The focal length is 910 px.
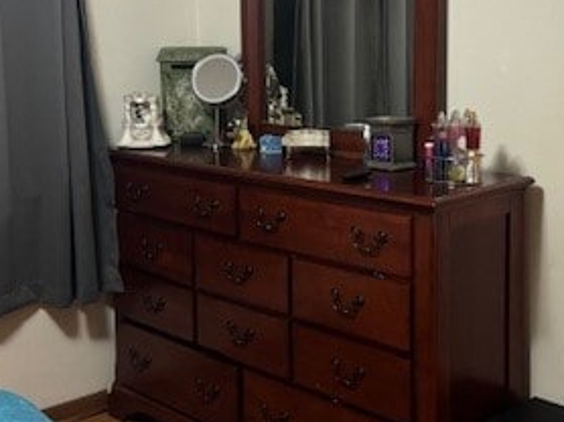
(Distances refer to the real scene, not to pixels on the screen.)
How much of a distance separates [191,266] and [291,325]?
0.50 meters

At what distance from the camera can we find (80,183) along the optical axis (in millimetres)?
3227

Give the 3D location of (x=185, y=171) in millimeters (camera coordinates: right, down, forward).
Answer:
(-315, -132, 3011)

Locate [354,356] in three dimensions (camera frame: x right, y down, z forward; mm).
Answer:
(201, 399, 2545)

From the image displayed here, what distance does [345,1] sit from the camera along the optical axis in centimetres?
296

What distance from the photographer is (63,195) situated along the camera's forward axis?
10.5 ft

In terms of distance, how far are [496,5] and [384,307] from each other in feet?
3.00

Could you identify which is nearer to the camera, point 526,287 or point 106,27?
point 526,287

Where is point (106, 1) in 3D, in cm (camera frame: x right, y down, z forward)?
(-65, -78, 338)

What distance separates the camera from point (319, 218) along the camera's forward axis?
255 cm

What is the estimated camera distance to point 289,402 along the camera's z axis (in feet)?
9.13

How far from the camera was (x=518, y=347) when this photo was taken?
2.60 m

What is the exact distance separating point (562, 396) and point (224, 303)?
3.52 ft

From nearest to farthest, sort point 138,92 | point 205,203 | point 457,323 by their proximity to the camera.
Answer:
point 457,323 → point 205,203 → point 138,92

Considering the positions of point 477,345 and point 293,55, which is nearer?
point 477,345

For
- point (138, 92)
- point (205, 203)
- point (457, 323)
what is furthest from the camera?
point (138, 92)

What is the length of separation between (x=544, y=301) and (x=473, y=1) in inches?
35.0

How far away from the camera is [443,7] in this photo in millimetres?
2664

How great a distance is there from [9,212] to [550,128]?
1.79m

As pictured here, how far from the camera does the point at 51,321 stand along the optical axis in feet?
11.2

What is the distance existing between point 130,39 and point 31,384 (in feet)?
4.34

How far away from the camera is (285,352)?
2758 mm

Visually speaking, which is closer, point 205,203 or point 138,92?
point 205,203
